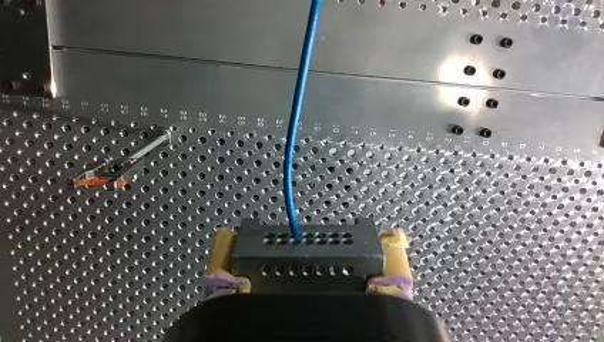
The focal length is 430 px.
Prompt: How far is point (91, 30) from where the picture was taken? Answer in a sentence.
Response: Point (91, 30) sits 41.8 cm from the camera.

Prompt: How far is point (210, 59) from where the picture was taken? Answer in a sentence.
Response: Point (210, 59) sits 42.8 cm from the camera.

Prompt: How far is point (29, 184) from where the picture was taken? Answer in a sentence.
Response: Point (29, 184) sits 46.5 cm from the camera.

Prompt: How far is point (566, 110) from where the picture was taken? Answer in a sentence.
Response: Point (566, 110) sits 44.8 cm from the camera.

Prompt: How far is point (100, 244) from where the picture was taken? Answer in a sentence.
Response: Point (100, 244) sits 48.9 cm from the camera.

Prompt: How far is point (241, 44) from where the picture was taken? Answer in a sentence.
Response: Point (241, 44) sits 42.4 cm from the camera.

